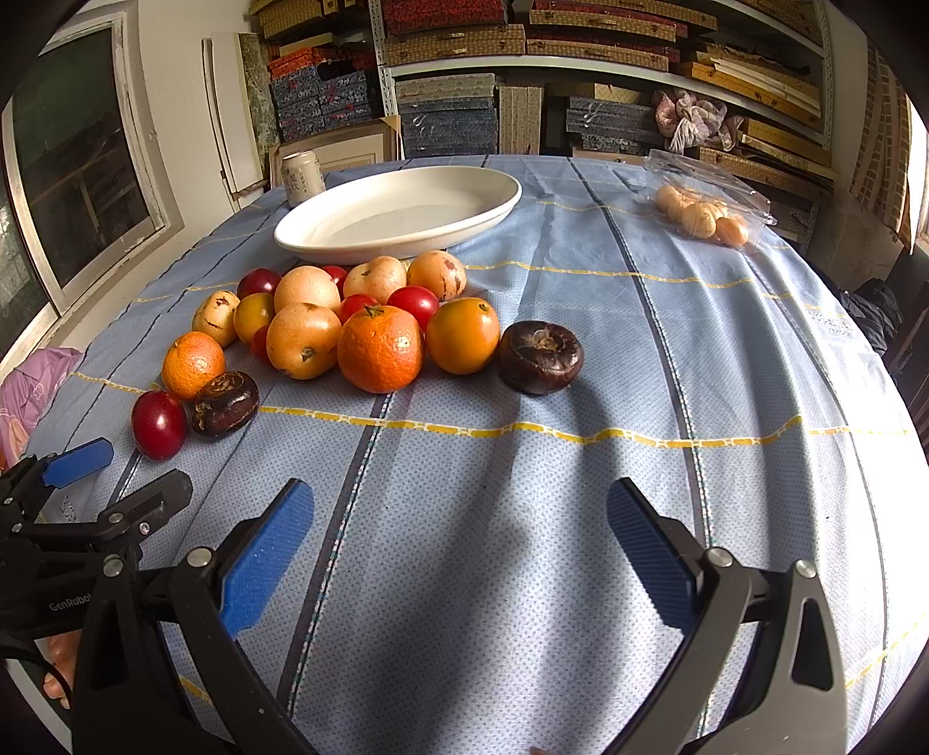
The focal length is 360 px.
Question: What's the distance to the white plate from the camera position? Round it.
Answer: About 37 cm.

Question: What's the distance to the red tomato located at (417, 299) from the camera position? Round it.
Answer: About 20 cm.

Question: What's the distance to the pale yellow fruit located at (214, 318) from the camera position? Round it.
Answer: About 21 cm.

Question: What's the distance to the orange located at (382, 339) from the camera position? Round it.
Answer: About 16 cm.

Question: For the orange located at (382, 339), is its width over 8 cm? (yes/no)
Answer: No.

